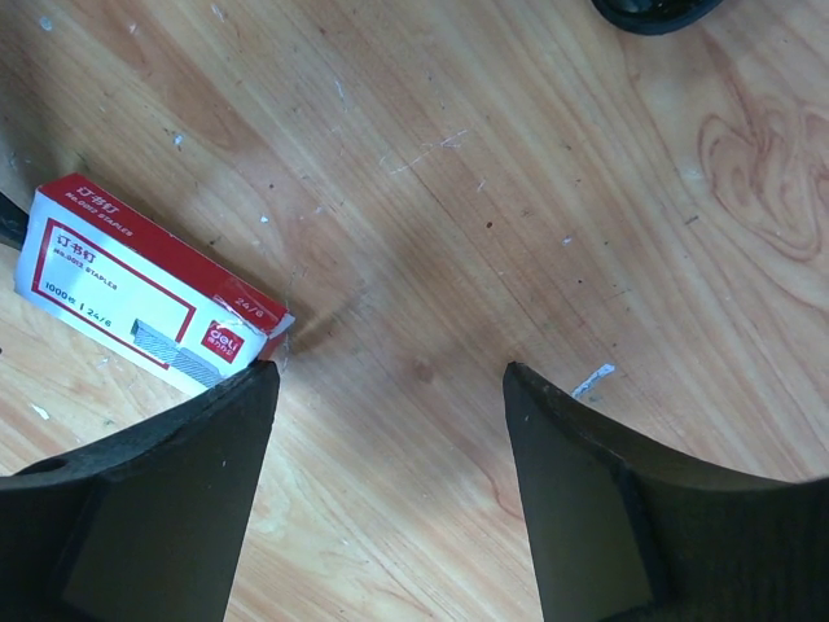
[request] How far apart are the fingertips and the red-and-white box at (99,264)?
[reply] Approximately 8.4 cm.
